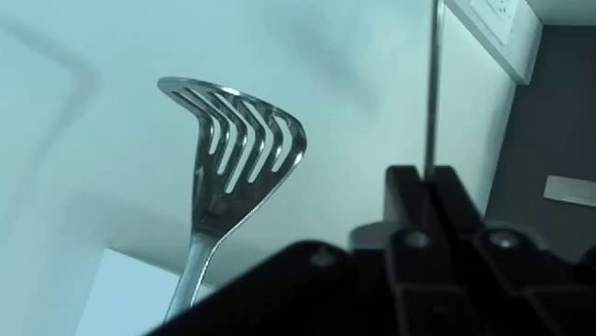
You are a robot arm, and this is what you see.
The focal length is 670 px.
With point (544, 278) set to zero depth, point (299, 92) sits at 53 cm.
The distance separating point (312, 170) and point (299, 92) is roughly 8 cm.
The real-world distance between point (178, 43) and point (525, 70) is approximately 63 cm.
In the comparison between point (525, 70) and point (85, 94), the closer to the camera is point (85, 94).
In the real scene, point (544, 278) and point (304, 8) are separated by 55 cm, point to point.
